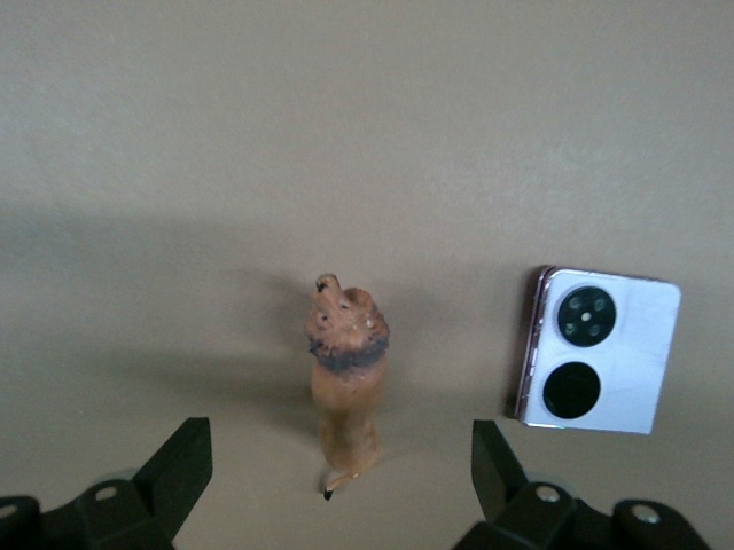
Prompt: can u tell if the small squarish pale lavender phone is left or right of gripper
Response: Right, I think.

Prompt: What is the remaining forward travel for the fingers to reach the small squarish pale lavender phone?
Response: 6.2cm or so.

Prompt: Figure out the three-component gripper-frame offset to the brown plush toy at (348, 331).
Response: You'd move 0.2cm right, 4.4cm up and 0.4cm back.

